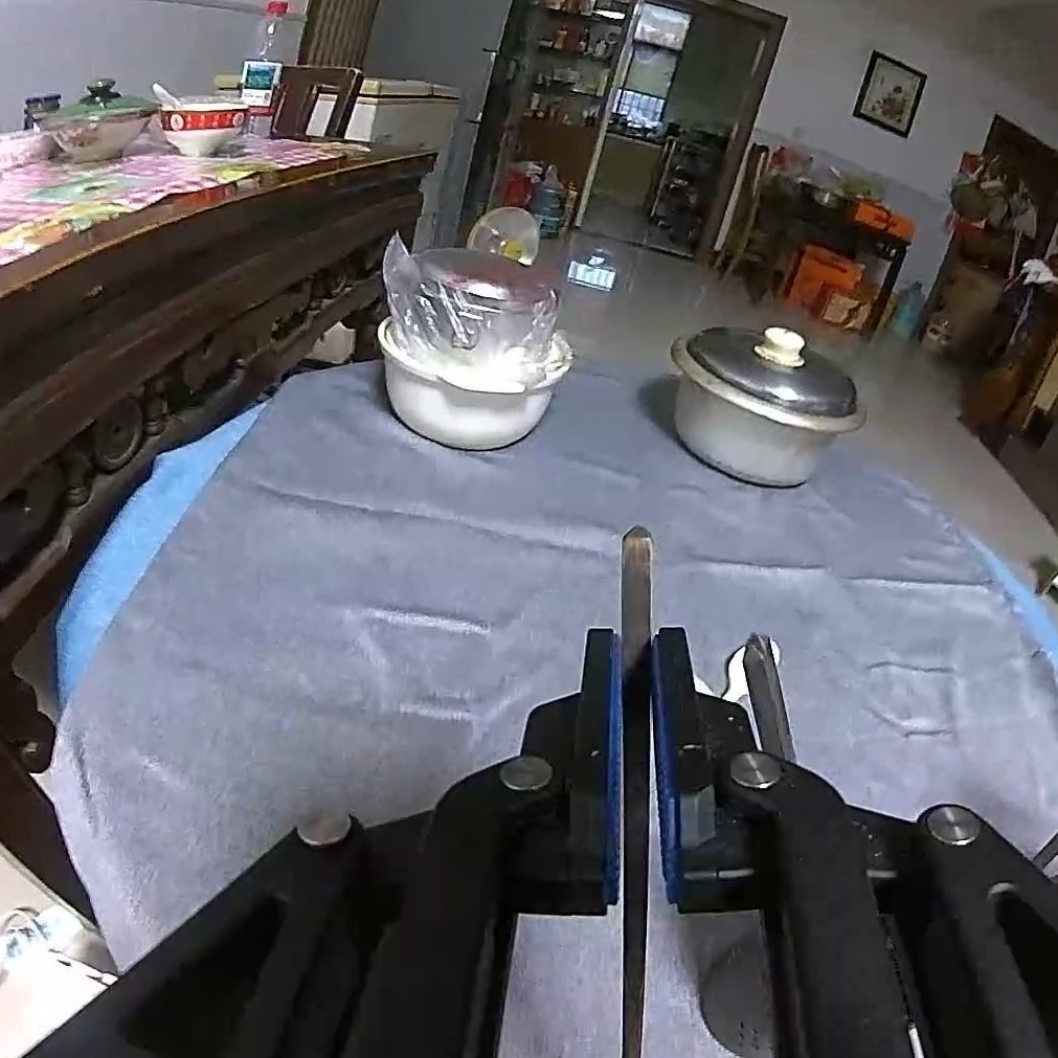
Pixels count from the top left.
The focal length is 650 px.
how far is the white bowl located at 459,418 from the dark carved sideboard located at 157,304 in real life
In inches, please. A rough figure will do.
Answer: about 11 inches
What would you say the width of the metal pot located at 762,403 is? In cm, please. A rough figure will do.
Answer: about 20 centimeters
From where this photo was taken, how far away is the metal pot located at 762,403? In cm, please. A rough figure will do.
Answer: about 60 centimeters
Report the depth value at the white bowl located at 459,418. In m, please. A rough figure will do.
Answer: about 0.54 meters
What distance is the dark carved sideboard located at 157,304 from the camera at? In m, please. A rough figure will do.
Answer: about 0.36 meters
